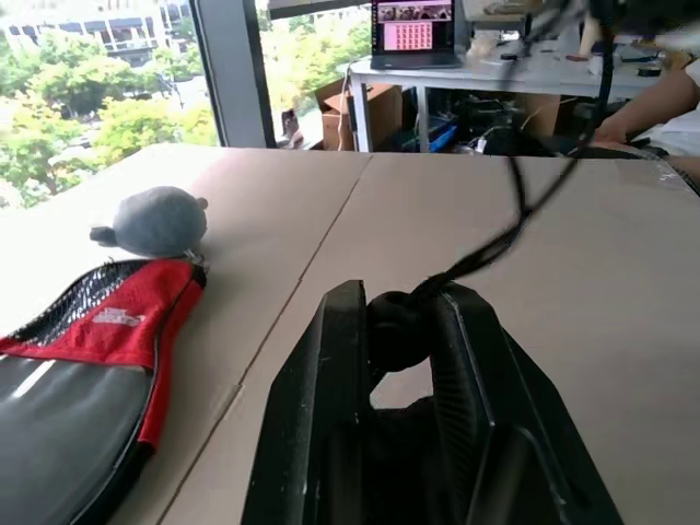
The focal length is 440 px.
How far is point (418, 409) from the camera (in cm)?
8.9
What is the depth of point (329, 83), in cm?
105.9
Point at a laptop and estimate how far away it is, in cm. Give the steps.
Pixel: (411, 30)
Edges: (372, 34), (454, 34)
Size in pixels = 454 − 372 = 82 px
True size ≈ 20.4 cm
Distance = focal length × true size / size in pixels = 440 × 20.4 / 82 = 109.5 cm
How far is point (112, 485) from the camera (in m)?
0.209
